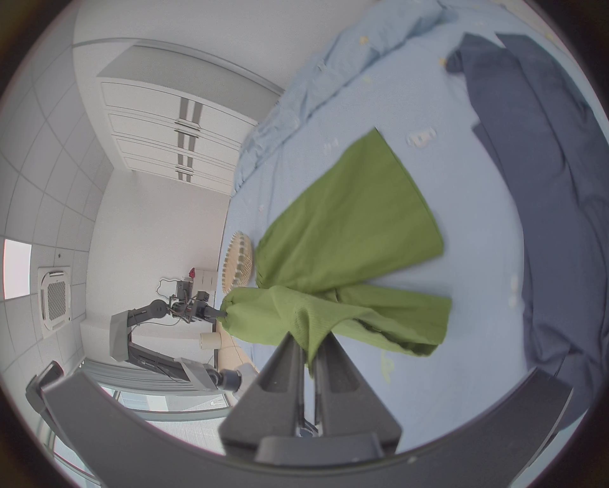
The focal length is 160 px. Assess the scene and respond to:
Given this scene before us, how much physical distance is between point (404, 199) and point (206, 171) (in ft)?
7.436

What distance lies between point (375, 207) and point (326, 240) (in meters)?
0.106

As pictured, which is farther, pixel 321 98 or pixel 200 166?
pixel 200 166

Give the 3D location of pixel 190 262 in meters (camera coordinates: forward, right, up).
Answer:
(2.895, -2.279, -0.348)

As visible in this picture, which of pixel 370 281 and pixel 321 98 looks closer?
pixel 370 281

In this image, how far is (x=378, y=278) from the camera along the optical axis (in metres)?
0.231

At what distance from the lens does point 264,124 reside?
2.572 feet

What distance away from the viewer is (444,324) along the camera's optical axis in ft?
0.457

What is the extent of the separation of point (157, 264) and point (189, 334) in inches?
64.36

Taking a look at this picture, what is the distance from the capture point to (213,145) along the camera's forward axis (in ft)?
4.393

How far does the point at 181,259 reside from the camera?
2804mm

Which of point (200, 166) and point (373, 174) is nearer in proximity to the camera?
point (373, 174)

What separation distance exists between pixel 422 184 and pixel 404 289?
0.494 feet

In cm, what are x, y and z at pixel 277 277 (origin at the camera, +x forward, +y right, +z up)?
(41.6, -6.8, -8.4)

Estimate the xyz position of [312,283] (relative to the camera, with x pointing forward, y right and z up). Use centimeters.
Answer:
(30.5, 1.6, -7.2)

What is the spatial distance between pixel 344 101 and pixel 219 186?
231.0 cm

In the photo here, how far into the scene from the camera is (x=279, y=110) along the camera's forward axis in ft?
2.012

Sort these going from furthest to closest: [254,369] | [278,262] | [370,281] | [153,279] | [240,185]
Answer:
[153,279] → [240,185] → [254,369] → [278,262] → [370,281]

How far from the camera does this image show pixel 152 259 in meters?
2.509

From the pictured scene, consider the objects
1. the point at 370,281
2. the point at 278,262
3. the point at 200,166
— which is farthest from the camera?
the point at 200,166

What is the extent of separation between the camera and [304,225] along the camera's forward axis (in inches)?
14.55

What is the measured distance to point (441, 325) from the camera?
0.142 m

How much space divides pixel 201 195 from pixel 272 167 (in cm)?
292.7
